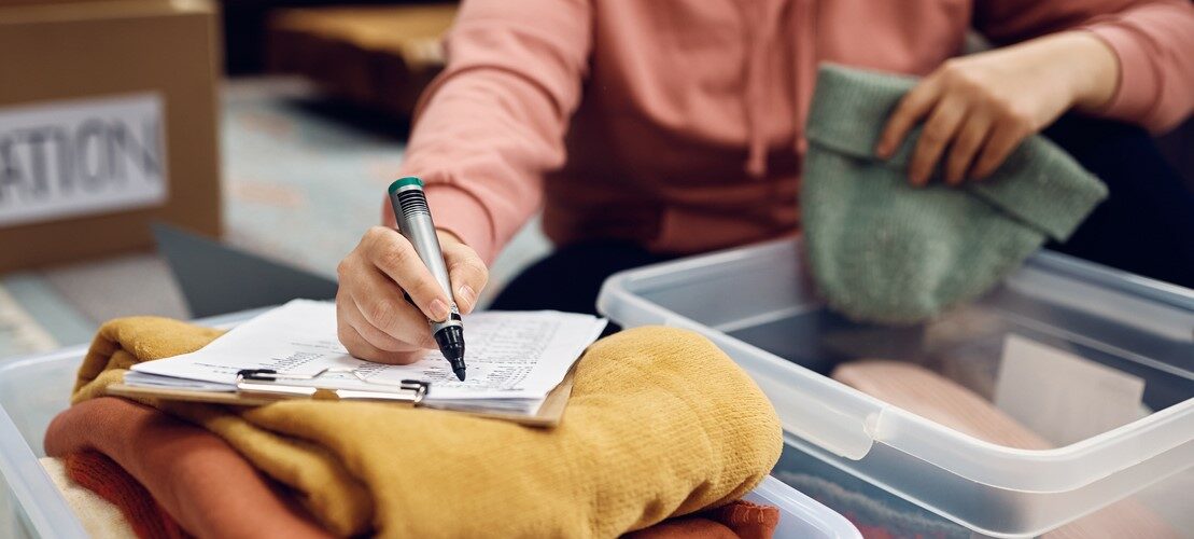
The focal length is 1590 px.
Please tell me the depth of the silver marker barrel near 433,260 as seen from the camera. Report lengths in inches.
33.8 inches
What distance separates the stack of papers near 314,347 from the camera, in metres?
0.887 metres
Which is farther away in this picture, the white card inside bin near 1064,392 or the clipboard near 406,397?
the white card inside bin
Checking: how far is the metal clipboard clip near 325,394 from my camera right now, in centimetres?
77.8 centimetres
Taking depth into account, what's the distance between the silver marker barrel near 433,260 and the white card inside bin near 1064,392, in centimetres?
51.4 centimetres
